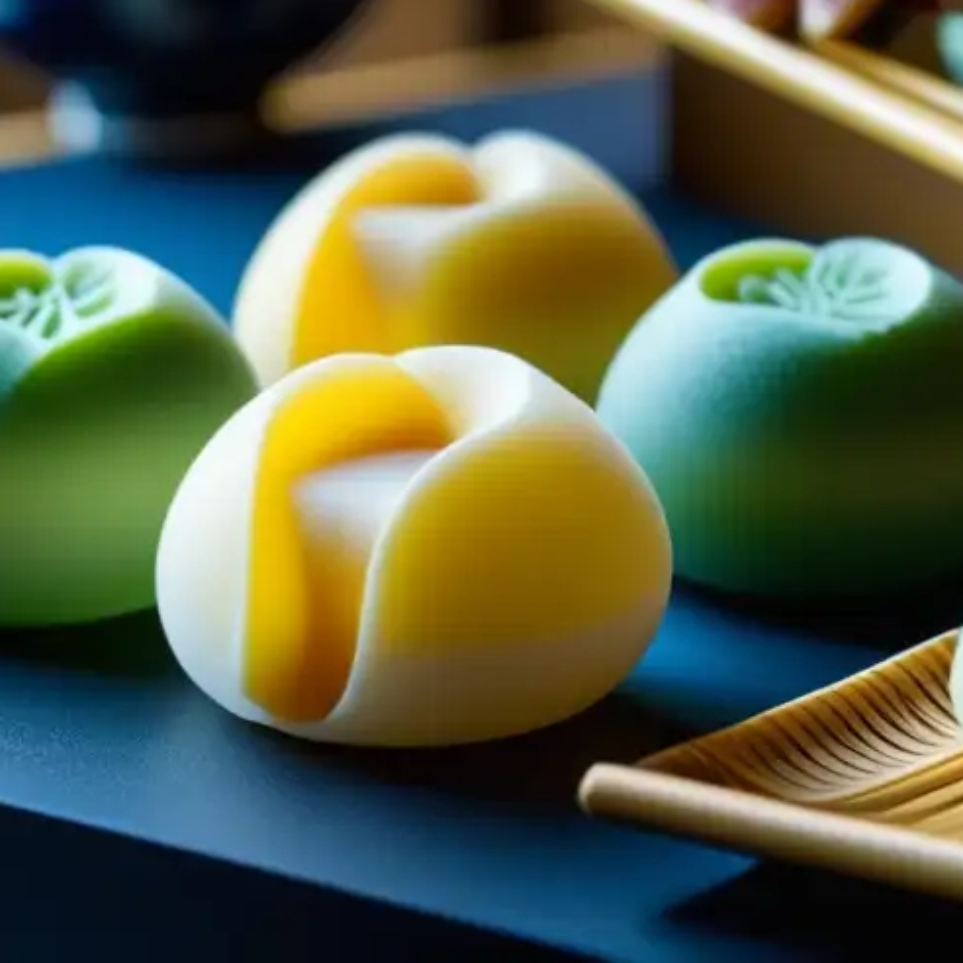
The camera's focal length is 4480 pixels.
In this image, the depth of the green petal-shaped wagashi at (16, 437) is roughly 47.4cm.
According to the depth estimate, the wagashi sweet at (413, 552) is 44.7cm from the camera.
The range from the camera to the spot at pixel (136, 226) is 61.9cm.
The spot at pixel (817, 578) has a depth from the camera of 48.6cm.
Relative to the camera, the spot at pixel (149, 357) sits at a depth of 48.3cm.
